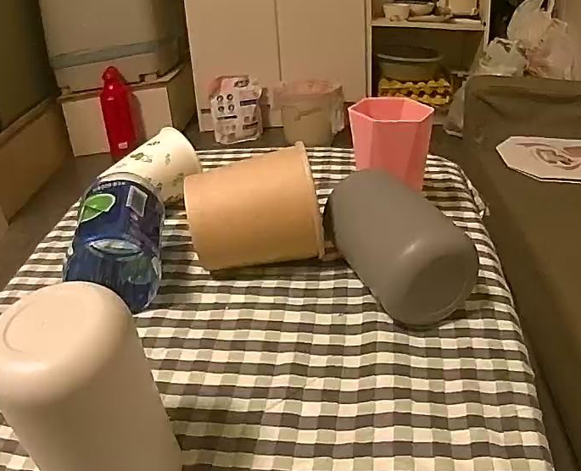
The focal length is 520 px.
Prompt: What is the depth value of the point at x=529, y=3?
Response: The point at x=529, y=3 sits about 1856 mm away.

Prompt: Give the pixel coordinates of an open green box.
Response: I can't find the open green box in this picture.

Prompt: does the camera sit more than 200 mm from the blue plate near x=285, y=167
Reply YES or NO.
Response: There isn't a blue plate in this view.

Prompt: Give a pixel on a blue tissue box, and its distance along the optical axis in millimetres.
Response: No blue tissue box in view, so I can't say.

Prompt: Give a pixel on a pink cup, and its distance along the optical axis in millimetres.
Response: x=389, y=137, 397 mm

